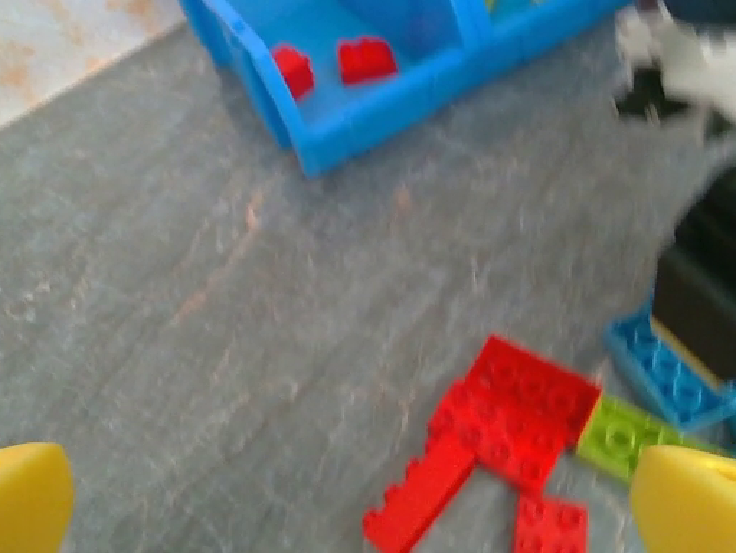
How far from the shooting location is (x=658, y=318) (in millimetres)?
232

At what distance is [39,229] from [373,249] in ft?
0.909

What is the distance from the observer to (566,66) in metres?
0.457

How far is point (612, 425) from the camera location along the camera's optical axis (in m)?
0.289

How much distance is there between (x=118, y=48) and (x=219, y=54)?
13.4 cm

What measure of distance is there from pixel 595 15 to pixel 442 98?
15.0 centimetres

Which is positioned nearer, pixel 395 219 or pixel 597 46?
pixel 395 219

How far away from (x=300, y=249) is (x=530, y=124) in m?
0.198

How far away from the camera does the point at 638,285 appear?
1.149ft

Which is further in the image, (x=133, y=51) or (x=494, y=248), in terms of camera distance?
(x=133, y=51)

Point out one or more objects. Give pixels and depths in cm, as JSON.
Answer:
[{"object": "red bricks", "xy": [509, 411], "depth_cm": 30.2}, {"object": "bin", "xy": [321, 144], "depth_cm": 38.4}]

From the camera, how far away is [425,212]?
40.1 centimetres

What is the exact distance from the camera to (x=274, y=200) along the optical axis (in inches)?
16.78

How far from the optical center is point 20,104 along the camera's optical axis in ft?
1.759

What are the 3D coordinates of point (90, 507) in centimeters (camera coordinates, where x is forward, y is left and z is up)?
(32.4, 16.2, -13.4)

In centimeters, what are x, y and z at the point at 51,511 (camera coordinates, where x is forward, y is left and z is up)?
(8.8, 5.0, -3.7)

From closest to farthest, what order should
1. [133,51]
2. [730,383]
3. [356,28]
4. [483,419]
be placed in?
[730,383] → [483,419] → [356,28] → [133,51]

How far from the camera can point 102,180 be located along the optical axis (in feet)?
1.524
